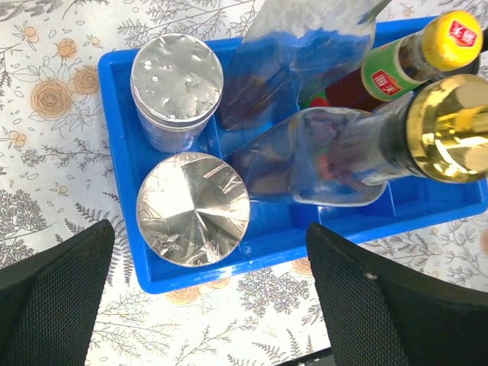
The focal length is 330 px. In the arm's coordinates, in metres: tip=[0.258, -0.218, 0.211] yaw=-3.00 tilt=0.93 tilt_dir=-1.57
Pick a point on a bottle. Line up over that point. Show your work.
Bottle: at (437, 49)
Where the gripper would land: (197, 221)
Offset right in the picture ≈ 0.136 m
Offset up in the picture ≈ 0.101 m
Picture right, in the arm's axes = (cos(yaw), sin(yaw)) = (cos(-3.00), sin(-3.00)) = (-0.990, -0.141)
Picture up, in the arm's axes = (-sin(yaw), cos(yaw)) = (0.141, -0.990)
Move = offset right × picture right + offset up × picture up = 0.136 × (-0.990, -0.141) + 0.101 × (0.141, -0.990) = (-0.120, -0.119) m
Target = tip + move = (0.258, -0.218) + (-0.120, -0.119) = (0.138, -0.337) m
Distance to move = √((-0.120)² + (-0.119)²) = 0.169 m
Lined up to begin with (within 0.02 m)? 0.169 ≥ 0.02, so no
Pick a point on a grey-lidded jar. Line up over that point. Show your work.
Grey-lidded jar: at (177, 72)
Where the gripper would land: (197, 221)
Offset right in the picture ≈ -0.013 m
Offset up in the picture ≈ 0.091 m
Picture right, in the arm's axes = (cos(yaw), sin(yaw)) = (cos(-3.00), sin(-3.00)) = (-0.990, -0.141)
Picture up, in the arm's axes = (-sin(yaw), cos(yaw)) = (0.141, -0.990)
Move = offset right × picture right + offset up × picture up = -0.013 × (-0.990, -0.141) + 0.091 × (0.141, -0.990) = (0.026, -0.088) m
Target = tip + move = (0.258, -0.218) + (0.026, -0.088) = (0.284, -0.306) m
Distance to move = √(0.026² + (-0.088)²) = 0.092 m
Lined up to begin with (within 0.02 m)? 0.092 ≥ 0.02, so no
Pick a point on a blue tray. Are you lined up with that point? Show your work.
Blue tray: at (390, 215)
Where the gripper would land: (197, 221)
Offset right in the picture ≈ 0.208 m
Offset up in the picture ≈ -0.002 m
Picture right, in the arm's axes = (cos(yaw), sin(yaw)) = (cos(-3.00), sin(-3.00)) = (-0.990, -0.141)
Picture up, in the arm's axes = (-sin(yaw), cos(yaw)) = (0.141, -0.990)
Move = offset right × picture right + offset up × picture up = 0.208 × (-0.990, -0.141) + (-0.002) × (0.141, -0.990) = (-0.206, -0.027) m
Target = tip + move = (0.258, -0.218) + (-0.206, -0.027) = (0.052, -0.245) m
Distance to move = √((-0.206)² + (-0.027)²) = 0.208 m
Lined up (within 0.02 m)? 0.208 ≥ 0.02, so no
